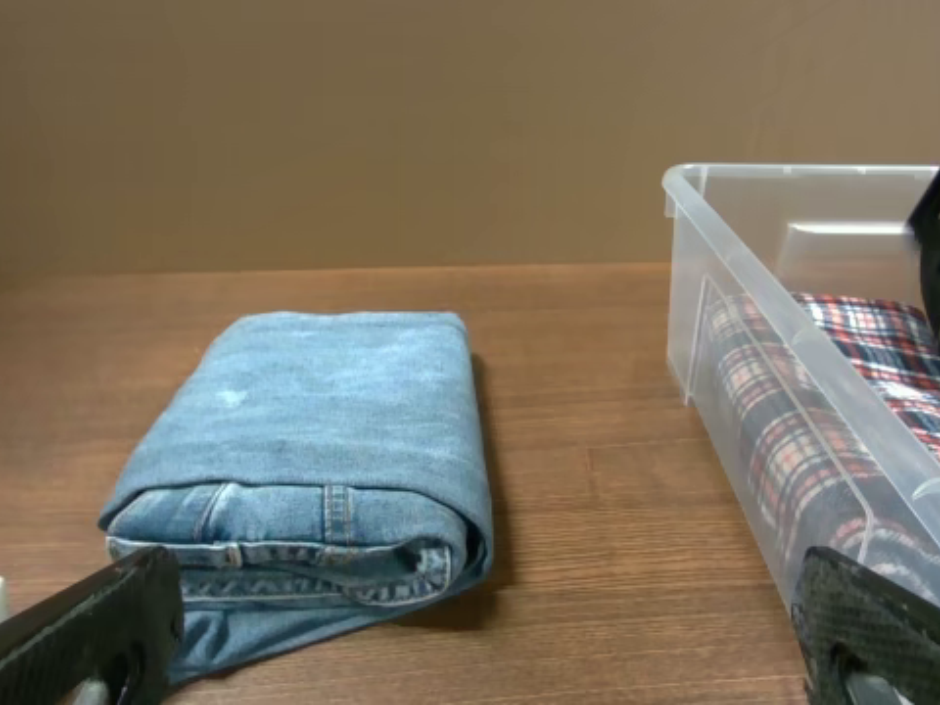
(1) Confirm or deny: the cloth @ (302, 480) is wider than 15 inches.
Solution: No
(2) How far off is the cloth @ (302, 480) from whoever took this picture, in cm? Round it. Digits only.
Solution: 28
